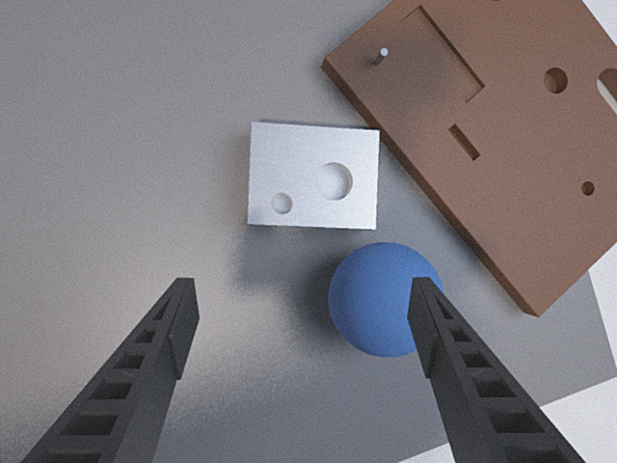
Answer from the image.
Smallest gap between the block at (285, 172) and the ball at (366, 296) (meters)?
0.007 m.
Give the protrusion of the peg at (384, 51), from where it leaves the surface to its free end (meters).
0.017 m.
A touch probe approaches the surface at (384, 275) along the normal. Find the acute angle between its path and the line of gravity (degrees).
36 degrees.
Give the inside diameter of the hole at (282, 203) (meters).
0.013 m.
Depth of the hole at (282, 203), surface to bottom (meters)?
0.009 m.
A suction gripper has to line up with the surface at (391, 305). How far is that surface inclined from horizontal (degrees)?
10 degrees.
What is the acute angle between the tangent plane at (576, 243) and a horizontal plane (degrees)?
0 degrees.
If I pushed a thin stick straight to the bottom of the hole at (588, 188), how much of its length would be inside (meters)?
0.008 m.
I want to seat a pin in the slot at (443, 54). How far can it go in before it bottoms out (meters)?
0.005 m.
